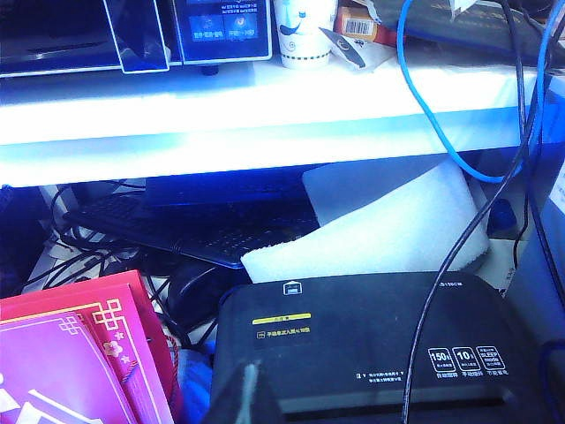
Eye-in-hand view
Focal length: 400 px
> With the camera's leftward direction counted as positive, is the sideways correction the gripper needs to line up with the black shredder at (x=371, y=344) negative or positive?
Negative
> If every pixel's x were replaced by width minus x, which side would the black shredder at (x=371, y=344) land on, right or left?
Left
